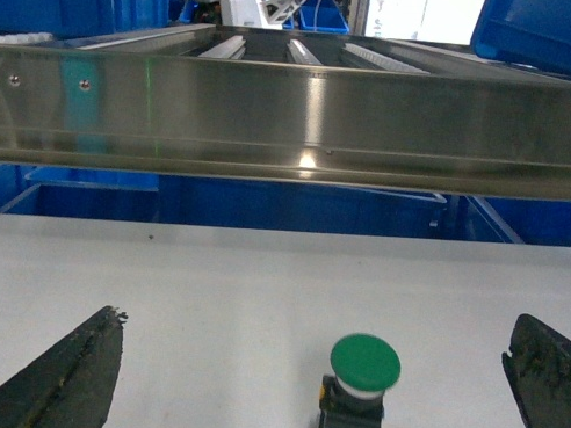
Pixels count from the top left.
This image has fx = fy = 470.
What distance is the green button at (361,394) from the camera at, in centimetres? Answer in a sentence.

From the viewpoint of this photo, the green button at (361,394) is 25 cm away.

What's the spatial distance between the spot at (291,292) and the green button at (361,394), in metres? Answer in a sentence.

The spot at (291,292) and the green button at (361,394) are 0.16 m apart.

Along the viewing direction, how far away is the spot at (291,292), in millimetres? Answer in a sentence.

The range from the camera to the spot at (291,292) is 403 mm.

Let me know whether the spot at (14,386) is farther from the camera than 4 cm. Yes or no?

Yes

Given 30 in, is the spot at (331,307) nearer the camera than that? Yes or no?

Yes

